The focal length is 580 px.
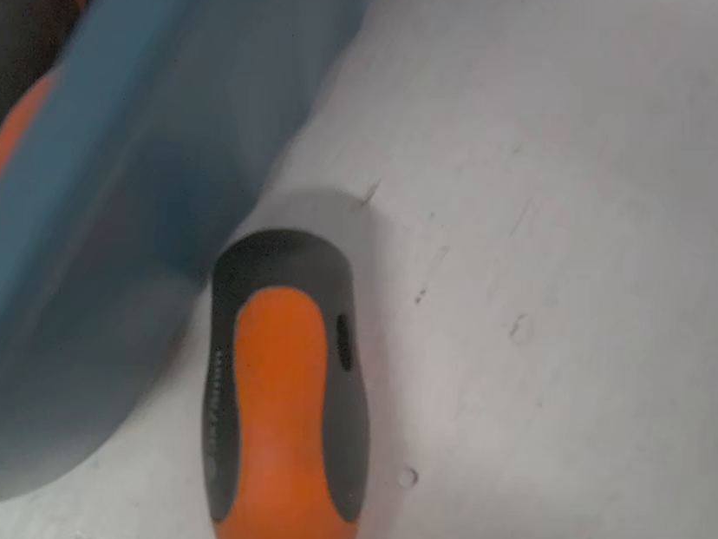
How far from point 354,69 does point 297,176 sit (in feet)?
0.070

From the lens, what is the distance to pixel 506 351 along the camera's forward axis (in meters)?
0.107

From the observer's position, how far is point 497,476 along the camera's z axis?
10.2cm

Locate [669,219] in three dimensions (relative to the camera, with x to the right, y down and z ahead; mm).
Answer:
(50, -6, 113)

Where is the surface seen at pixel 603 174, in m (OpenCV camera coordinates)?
(0.040, -0.014, 0.114)

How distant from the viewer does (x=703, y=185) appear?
114mm

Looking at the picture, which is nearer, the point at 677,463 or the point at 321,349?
the point at 321,349

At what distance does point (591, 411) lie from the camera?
0.105m

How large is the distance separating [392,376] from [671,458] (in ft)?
0.150

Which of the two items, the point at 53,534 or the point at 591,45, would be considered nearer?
the point at 53,534

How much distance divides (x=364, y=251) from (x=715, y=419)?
0.204 ft

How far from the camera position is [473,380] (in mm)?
105

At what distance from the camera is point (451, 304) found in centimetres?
10.8

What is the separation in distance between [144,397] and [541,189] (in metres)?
0.079

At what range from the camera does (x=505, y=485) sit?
10.1 cm

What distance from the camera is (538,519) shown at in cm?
10.0
